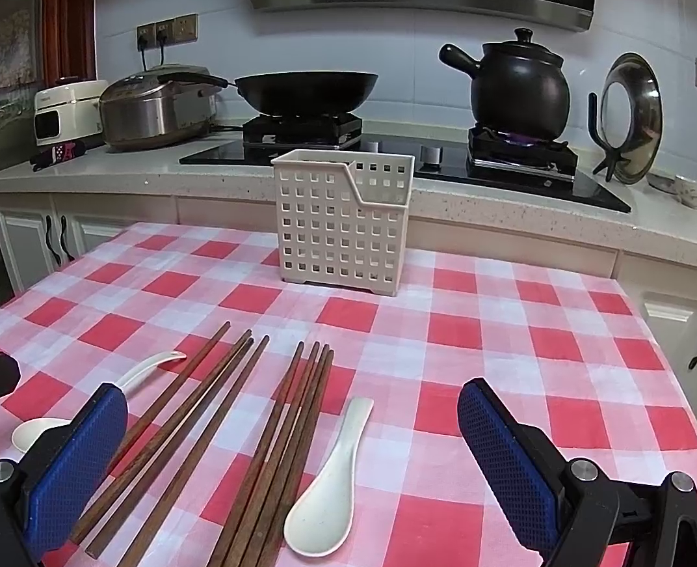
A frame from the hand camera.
(1) Compared with the surface at (588, 396), is the surface at (342, 130) farther from the camera? (Y/N)
Solution: Y.
(2) Compared with the surface at (396, 560), is the surface at (281, 397) farther from the camera? (Y/N)
Solution: Y.
(3) Compared with the surface at (443, 310), is the surface at (525, 259) farther from the camera? (Y/N)
Solution: Y.
(4) Quick one: depth of the surface at (526, 278)?
Solution: 51.3 centimetres.
(5) Measure how far the surface at (526, 278) and the surface at (342, 130) are from each other.
Solution: 45.9 centimetres.
